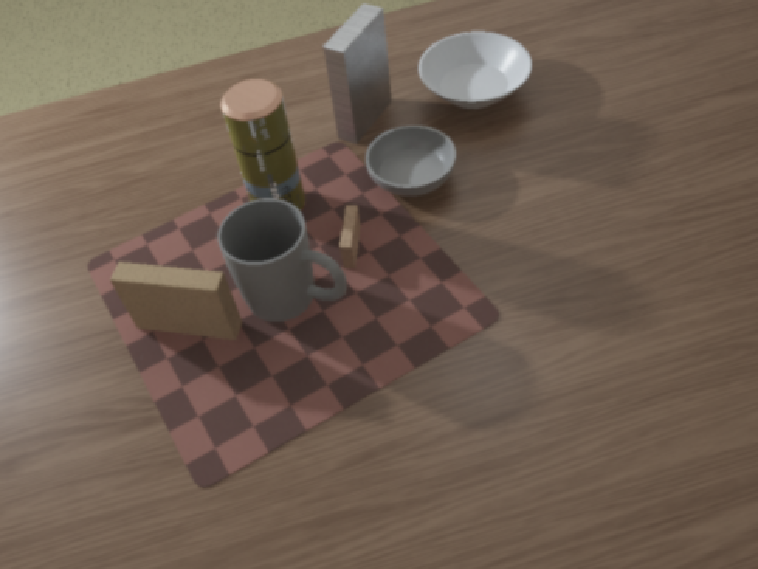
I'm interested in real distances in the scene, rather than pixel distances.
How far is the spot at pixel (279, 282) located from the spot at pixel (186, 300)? around 3.1 inches
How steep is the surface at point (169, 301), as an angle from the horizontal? around 90 degrees
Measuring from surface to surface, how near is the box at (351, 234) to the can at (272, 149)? around 2.0 inches
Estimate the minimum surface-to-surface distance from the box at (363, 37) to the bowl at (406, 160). around 1.3 inches
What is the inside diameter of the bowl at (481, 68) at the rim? around 4.4 inches
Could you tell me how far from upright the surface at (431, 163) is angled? around 89 degrees
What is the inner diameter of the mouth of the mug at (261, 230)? around 2.7 inches
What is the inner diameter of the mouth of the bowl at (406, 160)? around 3.2 inches
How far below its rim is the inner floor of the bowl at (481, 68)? around 1.0 inches
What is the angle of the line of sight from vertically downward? around 39 degrees
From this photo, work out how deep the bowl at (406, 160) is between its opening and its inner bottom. around 0.8 inches
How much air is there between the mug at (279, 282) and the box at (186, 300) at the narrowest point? around 0.3 inches
